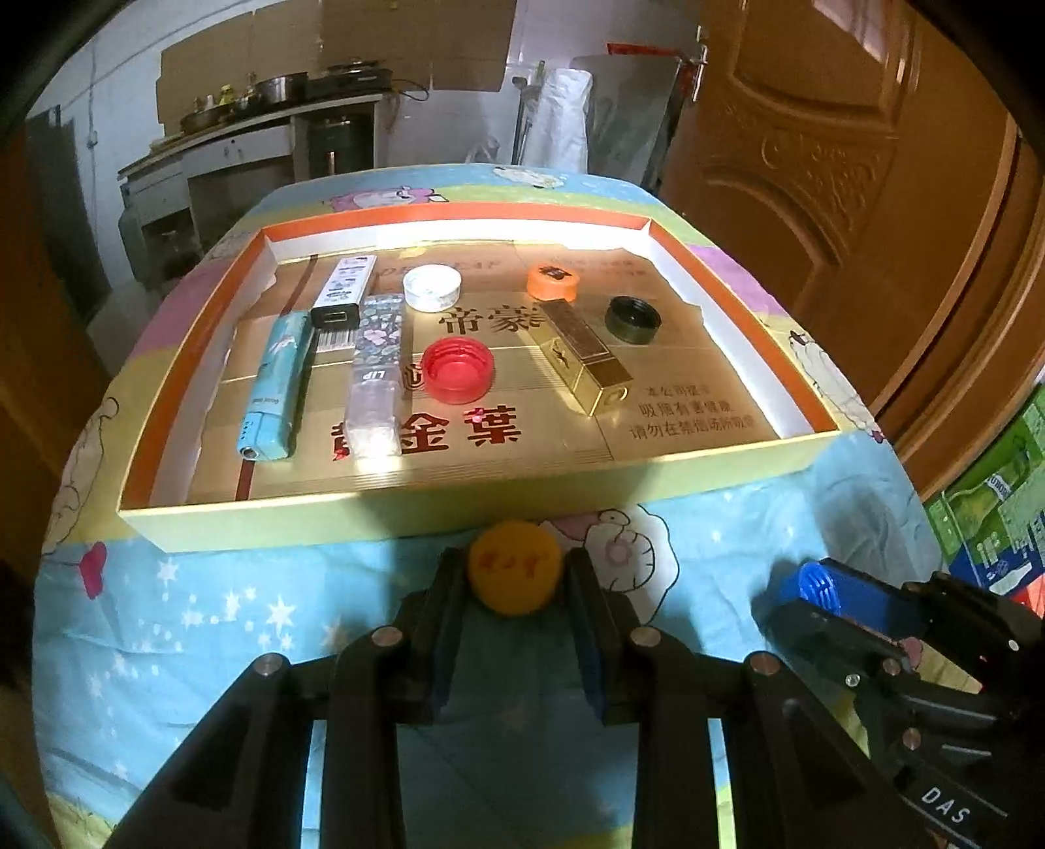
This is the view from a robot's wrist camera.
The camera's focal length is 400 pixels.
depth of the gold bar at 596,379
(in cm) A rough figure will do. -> 16 cm
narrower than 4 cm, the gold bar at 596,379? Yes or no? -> yes
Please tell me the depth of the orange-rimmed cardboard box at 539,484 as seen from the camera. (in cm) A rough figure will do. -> 12 cm
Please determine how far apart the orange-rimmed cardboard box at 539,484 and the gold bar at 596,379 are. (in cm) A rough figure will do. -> 6 cm
